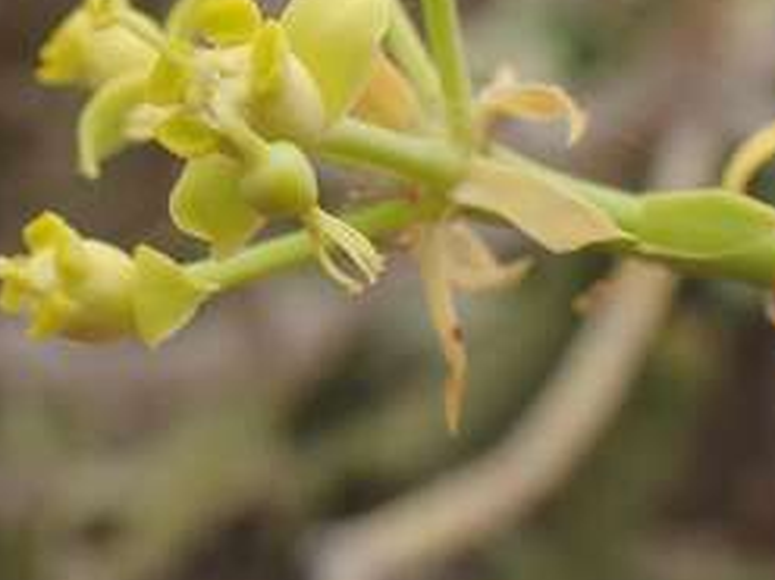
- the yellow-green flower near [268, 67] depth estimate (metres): 0.111
